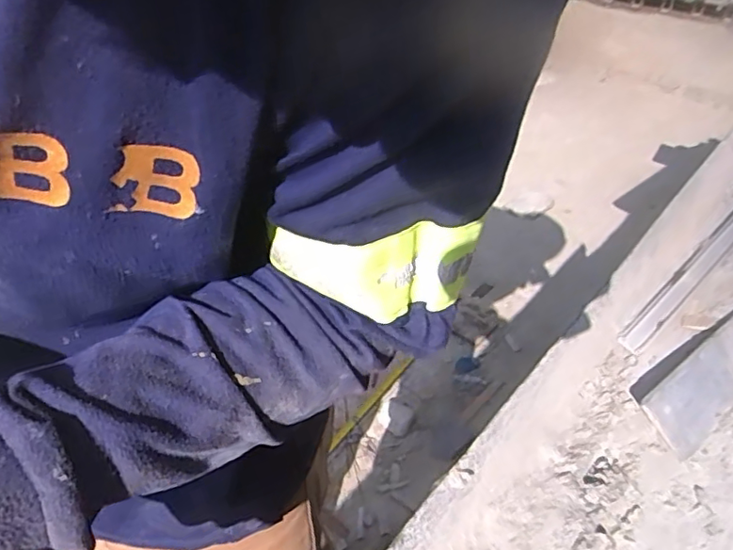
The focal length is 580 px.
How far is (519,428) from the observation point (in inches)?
11.49

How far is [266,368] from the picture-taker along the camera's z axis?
255 mm

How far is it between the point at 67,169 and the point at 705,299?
37.9 cm

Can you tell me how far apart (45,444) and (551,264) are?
2088mm

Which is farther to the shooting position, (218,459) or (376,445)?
(376,445)

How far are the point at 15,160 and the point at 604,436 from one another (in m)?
0.299

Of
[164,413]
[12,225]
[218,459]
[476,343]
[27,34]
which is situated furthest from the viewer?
[476,343]

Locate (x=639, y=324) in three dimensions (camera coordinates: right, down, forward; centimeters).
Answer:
(16.8, 3.1, 36.1)

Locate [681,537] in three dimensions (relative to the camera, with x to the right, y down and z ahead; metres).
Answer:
(0.149, 0.124, 0.277)

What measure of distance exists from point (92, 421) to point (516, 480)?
0.196 m

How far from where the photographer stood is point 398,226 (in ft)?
0.811

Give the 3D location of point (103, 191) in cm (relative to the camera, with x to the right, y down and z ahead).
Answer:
(-9.1, -2.9, 19.7)

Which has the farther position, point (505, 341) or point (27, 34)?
point (505, 341)

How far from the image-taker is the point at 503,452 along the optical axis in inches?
11.16

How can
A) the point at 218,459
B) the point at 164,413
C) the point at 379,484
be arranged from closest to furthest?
the point at 164,413, the point at 218,459, the point at 379,484

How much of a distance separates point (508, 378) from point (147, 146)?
1647mm

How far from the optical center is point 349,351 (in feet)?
0.905

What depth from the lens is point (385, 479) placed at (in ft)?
4.831

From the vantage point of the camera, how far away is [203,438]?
9.32 inches

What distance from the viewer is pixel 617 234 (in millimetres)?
2342

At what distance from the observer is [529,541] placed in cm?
26.4

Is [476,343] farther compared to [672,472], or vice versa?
[476,343]

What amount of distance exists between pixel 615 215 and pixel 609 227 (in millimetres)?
135
